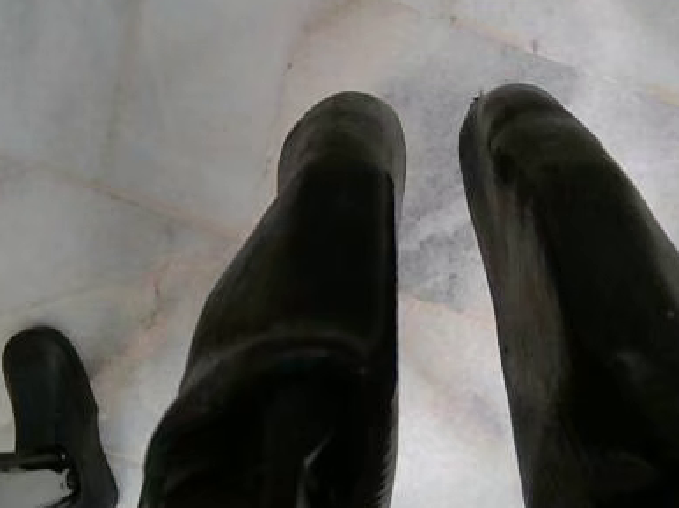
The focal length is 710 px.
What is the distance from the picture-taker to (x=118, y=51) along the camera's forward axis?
0.667 metres

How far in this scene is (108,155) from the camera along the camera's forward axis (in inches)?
26.82

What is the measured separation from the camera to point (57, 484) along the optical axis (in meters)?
0.652

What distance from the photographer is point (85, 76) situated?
67.4 cm

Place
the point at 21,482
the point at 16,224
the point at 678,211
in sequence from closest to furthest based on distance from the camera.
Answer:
the point at 21,482, the point at 678,211, the point at 16,224

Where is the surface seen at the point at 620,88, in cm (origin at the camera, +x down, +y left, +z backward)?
(-15.3, -26.1, -62.7)

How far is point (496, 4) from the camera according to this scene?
627mm

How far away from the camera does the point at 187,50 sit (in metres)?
0.659

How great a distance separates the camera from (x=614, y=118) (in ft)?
2.070

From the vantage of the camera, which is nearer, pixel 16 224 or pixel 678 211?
pixel 678 211

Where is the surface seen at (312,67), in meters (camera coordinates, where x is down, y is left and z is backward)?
(-0.171, 0.024, -0.649)

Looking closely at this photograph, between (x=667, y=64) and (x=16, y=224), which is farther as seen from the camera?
(x=16, y=224)

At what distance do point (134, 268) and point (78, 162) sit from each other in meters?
0.111

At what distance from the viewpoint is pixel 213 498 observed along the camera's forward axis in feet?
0.259

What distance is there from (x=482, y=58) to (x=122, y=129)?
1.113 feet

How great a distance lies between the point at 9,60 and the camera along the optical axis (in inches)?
26.80

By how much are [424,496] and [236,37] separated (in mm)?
469

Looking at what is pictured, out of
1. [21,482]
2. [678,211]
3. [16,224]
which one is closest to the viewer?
[21,482]

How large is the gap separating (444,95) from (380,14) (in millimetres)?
94

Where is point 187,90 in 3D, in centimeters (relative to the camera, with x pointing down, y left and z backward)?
(-15.1, 13.8, -66.4)

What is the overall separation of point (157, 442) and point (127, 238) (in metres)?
0.629

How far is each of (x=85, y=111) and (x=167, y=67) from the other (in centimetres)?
8.7
